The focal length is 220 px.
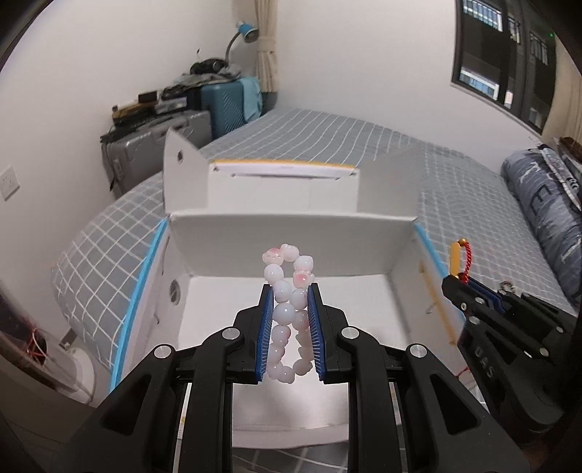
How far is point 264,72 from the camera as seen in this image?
946 mm

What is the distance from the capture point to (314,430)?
0.600 ft

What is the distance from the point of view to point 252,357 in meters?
0.067

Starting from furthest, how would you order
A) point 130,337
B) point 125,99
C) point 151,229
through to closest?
point 125,99, point 151,229, point 130,337

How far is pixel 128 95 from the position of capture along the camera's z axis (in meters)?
0.596

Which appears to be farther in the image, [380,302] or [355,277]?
[355,277]

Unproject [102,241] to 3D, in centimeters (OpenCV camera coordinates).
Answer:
(-39.2, 0.7, 34.9)

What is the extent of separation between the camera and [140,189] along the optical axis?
19.62 inches

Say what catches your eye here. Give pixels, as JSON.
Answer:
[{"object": "pink-and-white bead bracelet", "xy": [287, 309]}]

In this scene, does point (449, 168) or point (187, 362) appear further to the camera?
point (449, 168)

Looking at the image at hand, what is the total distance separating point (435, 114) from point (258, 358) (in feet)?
4.271

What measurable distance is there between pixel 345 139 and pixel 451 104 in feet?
2.179

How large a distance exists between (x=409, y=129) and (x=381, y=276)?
1019 mm

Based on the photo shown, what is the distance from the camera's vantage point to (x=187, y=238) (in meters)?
0.270

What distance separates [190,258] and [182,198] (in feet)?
0.289

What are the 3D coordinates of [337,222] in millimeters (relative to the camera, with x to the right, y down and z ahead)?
(59, -19, 273)

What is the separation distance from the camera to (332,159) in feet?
2.471

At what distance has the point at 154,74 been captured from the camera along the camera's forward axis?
25.64 inches
